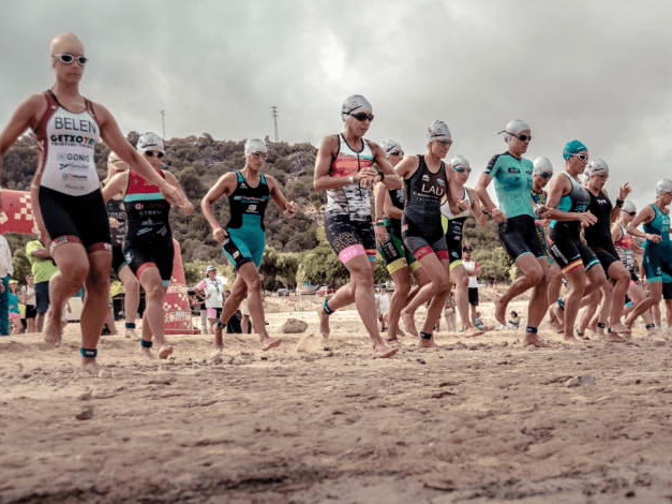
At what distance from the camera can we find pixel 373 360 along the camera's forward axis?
518 cm

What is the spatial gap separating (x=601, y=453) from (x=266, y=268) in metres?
61.8

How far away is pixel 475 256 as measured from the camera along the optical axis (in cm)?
6381

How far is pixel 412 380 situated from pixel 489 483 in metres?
1.89

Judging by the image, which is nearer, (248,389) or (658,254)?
(248,389)

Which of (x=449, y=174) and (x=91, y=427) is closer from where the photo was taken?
(x=91, y=427)

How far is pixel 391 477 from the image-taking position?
1.97 metres

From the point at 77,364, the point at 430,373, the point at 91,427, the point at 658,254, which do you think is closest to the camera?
the point at 91,427

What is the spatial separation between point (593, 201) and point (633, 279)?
12.5ft

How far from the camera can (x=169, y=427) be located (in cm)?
253

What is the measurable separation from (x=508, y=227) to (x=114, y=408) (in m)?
5.25

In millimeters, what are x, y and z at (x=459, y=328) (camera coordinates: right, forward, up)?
(3254, 17628, -2022)

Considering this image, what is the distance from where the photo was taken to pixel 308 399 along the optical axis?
3.15 meters

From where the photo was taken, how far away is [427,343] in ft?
22.6

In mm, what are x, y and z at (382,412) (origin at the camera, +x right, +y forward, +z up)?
(194, 2818, -674)

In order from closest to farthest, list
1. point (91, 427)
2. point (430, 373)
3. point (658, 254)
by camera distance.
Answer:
1. point (91, 427)
2. point (430, 373)
3. point (658, 254)

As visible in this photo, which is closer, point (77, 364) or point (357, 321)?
point (77, 364)

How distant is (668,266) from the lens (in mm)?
9293

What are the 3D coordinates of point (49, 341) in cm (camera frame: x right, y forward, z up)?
(-247, 586, -77)

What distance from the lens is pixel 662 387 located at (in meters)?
3.39

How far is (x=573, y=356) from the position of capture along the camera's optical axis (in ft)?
17.1

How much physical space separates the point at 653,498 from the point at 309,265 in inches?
2302

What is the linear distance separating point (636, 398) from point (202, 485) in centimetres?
217
